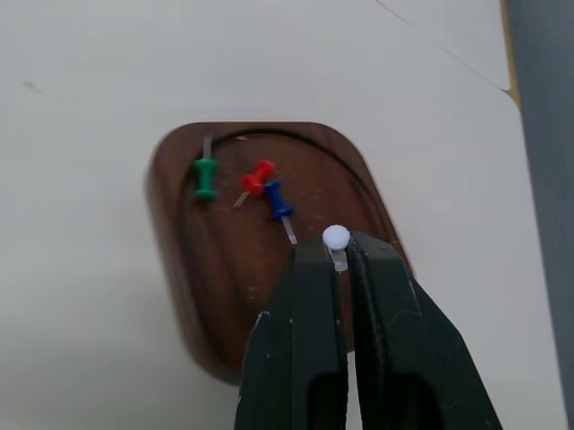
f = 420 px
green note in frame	No.
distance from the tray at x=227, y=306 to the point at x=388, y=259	7.3 cm.
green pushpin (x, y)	x=206, y=178
